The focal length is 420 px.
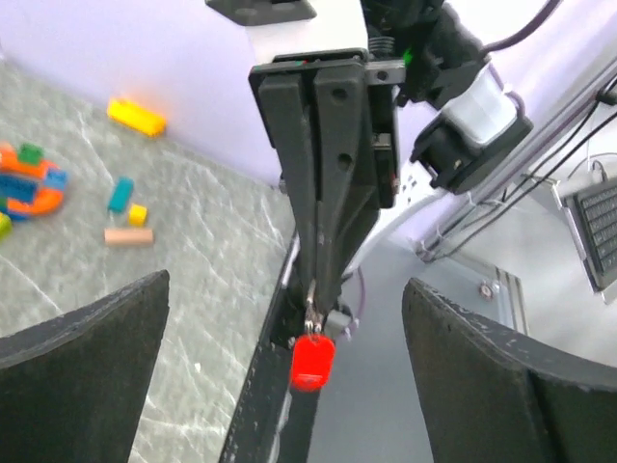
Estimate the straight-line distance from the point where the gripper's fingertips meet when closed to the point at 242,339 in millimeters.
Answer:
552

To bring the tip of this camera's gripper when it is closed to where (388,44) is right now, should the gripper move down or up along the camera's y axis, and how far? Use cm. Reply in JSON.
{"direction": "up", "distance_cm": 13.7}

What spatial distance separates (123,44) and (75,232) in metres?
0.384

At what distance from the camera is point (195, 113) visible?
86.6cm

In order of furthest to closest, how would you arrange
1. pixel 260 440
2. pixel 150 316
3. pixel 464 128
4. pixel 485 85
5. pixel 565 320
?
pixel 565 320 > pixel 260 440 > pixel 464 128 > pixel 485 85 > pixel 150 316

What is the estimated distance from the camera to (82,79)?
0.860m

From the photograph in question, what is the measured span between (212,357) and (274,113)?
1.656ft

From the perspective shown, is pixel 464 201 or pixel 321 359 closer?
pixel 321 359

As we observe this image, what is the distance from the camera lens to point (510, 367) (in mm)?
73

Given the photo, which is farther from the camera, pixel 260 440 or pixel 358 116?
pixel 260 440

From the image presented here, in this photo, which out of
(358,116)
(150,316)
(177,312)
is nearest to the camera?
(150,316)

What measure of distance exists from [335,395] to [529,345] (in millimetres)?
632

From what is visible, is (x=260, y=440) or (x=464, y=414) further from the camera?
(x=260, y=440)

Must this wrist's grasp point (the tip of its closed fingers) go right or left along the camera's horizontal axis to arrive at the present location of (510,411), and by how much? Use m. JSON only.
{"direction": "right", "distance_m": 0.044}

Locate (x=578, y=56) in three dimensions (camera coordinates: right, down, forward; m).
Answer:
(0.448, -0.290, 0.691)

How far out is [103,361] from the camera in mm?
99

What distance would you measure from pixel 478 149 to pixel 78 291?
58.9cm

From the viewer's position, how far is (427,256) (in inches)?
37.40

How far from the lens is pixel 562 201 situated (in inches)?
24.65

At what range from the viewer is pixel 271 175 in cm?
93.2

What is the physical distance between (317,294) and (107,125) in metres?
0.776

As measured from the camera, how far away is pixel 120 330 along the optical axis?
10.8 cm

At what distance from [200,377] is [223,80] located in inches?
21.36

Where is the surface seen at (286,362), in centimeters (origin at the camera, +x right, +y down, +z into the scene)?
(-3.5, 21.2, 67.2)

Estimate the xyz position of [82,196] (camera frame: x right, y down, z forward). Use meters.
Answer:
(-0.391, -0.061, 0.709)

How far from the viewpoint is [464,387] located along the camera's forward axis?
9.2cm

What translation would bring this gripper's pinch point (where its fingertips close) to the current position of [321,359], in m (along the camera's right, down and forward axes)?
(0.016, 0.050, 0.074)
